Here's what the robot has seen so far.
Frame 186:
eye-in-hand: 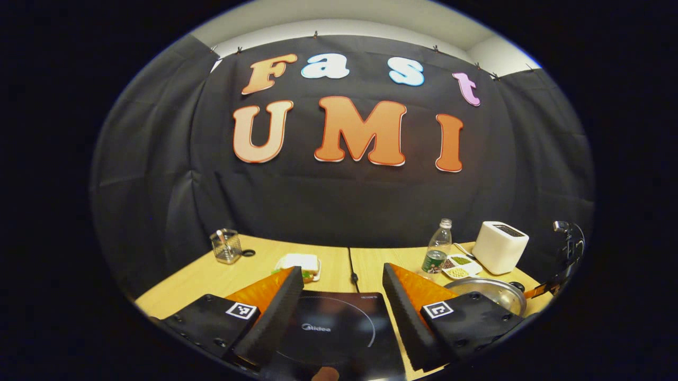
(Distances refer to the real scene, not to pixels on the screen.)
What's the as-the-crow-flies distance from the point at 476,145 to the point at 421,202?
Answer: Approximately 41.3 centimetres
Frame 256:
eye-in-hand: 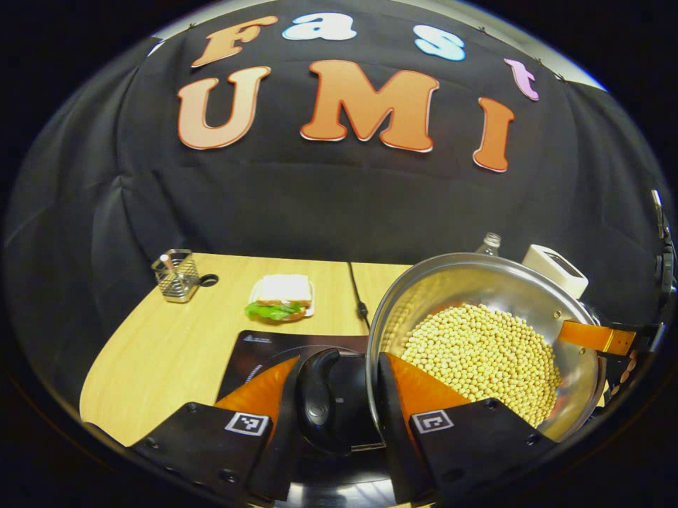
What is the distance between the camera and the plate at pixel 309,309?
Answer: Approximately 44.4 centimetres
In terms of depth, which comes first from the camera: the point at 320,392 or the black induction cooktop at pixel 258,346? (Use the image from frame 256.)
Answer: The point at 320,392
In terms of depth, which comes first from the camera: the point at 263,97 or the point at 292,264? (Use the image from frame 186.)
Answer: The point at 292,264
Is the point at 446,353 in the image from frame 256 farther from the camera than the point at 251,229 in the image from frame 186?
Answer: No
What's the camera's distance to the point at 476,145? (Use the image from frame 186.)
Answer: Approximately 54.5 centimetres
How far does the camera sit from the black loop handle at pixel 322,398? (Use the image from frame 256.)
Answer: Approximately 8.9 centimetres
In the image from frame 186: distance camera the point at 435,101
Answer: Approximately 55.2 centimetres
